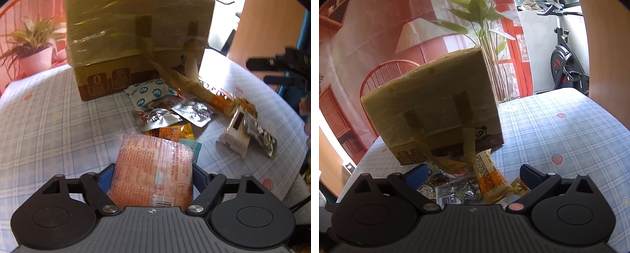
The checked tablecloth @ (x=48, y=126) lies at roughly 208 millimeters from the camera.
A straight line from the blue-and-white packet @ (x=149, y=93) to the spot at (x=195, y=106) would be 89 millimeters long.
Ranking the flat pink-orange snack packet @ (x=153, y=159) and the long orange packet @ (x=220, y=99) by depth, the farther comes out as the long orange packet.
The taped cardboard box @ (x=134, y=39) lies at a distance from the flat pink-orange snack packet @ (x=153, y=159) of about 195 millimeters.
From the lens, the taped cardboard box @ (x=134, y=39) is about 203 millimeters away.
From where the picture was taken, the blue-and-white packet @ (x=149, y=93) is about 240 millimeters away.
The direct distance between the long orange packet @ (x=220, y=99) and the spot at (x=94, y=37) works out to 251 millimeters.
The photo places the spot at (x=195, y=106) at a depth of 260 millimeters.
